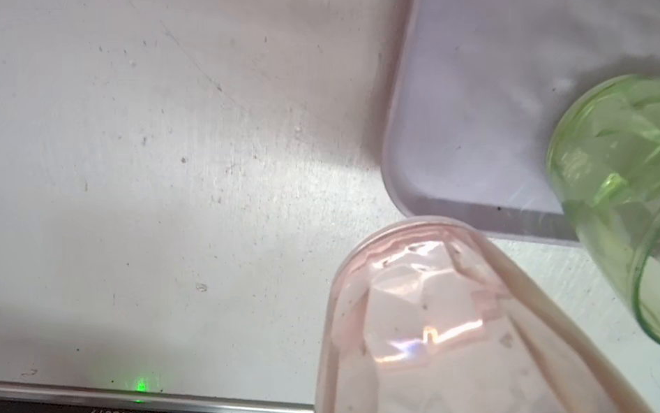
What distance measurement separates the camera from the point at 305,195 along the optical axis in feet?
0.680

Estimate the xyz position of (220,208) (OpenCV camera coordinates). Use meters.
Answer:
(-0.049, 0.002, 0.207)

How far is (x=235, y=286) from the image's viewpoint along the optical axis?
225 mm

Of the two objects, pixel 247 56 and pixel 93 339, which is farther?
pixel 93 339

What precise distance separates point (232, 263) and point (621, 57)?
17.8cm

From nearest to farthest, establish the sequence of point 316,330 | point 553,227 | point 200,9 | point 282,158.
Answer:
1. point 200,9
2. point 282,158
3. point 553,227
4. point 316,330

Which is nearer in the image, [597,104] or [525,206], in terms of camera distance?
[597,104]

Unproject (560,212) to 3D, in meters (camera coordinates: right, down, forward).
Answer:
(0.104, 0.004, 0.219)

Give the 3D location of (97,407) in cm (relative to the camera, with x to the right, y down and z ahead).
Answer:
(-13.3, 10.8, 25.1)

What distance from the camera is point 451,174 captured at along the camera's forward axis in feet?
0.674

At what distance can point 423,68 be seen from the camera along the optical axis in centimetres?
18.6

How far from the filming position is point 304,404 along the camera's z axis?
0.265m

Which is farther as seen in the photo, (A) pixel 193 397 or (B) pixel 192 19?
(A) pixel 193 397

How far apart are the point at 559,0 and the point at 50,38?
0.183 m

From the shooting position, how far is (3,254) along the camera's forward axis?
0.682 ft

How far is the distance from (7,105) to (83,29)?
44 millimetres

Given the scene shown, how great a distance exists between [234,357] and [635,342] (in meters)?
0.224

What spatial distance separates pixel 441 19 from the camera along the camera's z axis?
17.9 centimetres

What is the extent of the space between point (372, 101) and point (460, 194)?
55mm

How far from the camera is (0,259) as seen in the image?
0.685 feet

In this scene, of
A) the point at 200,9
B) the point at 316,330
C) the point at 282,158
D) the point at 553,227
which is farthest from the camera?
the point at 316,330

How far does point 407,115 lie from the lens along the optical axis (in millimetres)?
193
